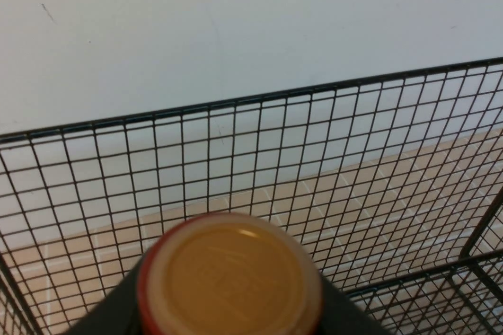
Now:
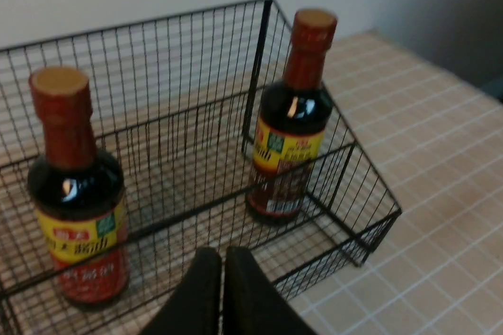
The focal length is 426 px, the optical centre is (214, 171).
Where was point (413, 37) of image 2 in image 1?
out of view
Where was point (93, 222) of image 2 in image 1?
out of view
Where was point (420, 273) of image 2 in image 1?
out of view
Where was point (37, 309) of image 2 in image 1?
out of view
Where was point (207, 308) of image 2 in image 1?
on the gripper
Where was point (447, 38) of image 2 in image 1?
out of view
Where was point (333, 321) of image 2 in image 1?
out of view
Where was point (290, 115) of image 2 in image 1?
out of view
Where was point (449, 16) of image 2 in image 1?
out of view
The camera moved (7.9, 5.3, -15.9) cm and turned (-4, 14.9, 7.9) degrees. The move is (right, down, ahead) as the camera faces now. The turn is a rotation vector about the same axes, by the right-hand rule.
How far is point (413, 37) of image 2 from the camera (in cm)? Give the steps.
Same point in image 1: out of view, so can't triangulate
Estimated depth: about 107.6 cm
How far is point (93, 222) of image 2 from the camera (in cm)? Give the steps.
Same point in image 1: out of view, so can't triangulate
Estimated depth: about 33.5 cm
